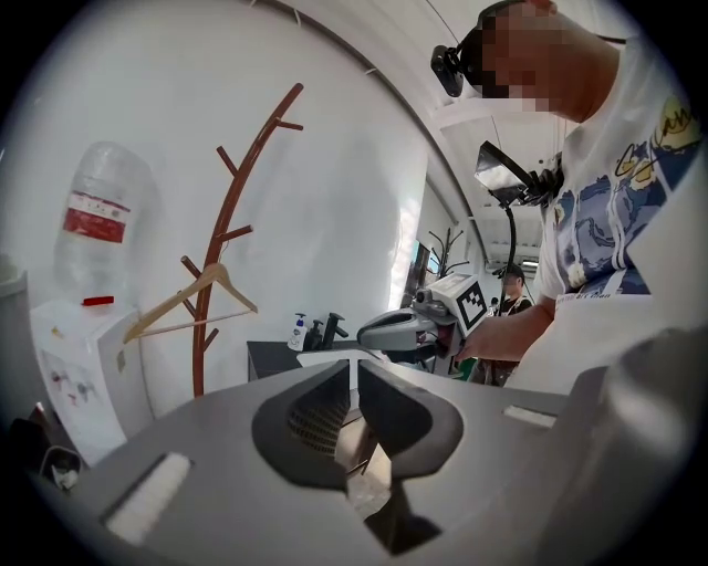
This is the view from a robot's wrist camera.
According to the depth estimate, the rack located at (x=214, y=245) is 33.8 centimeters from the camera.
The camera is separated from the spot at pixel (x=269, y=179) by 60.0 centimeters.
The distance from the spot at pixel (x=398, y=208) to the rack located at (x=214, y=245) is 115.7 centimeters.
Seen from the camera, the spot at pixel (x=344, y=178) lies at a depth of 83.0 centimeters.
